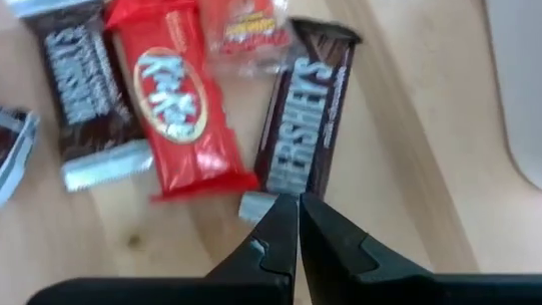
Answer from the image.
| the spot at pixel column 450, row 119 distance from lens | 14 centimeters |
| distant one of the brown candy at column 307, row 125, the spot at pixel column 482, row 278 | The brown candy at column 307, row 125 |
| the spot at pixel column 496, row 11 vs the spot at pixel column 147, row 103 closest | The spot at pixel column 147, row 103 |
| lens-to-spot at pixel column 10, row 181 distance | 12 centimeters |
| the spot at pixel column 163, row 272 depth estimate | 12 centimeters |
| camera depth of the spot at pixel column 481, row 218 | 13 centimeters |
